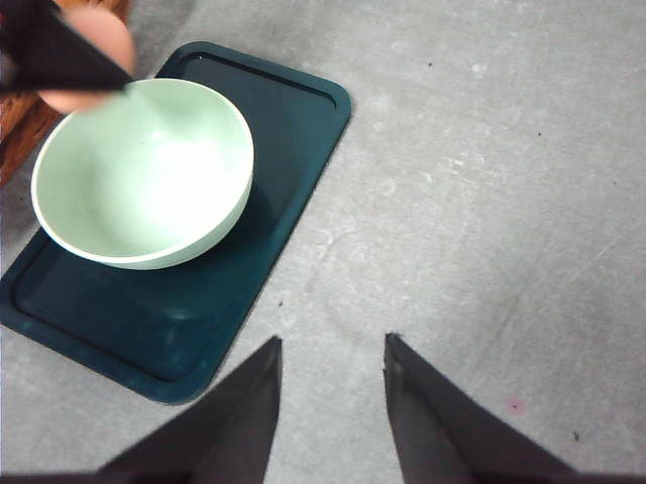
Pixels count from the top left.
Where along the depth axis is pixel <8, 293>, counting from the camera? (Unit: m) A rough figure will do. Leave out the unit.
0.31
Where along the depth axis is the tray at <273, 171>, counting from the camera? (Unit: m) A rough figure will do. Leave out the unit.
0.35
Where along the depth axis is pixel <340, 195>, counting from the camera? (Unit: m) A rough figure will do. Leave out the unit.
0.34
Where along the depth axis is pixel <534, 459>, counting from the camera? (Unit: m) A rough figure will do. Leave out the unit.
0.07
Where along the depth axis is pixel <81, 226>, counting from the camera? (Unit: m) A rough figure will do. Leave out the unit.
0.29
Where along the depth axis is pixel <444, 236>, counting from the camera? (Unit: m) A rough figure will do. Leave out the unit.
0.32
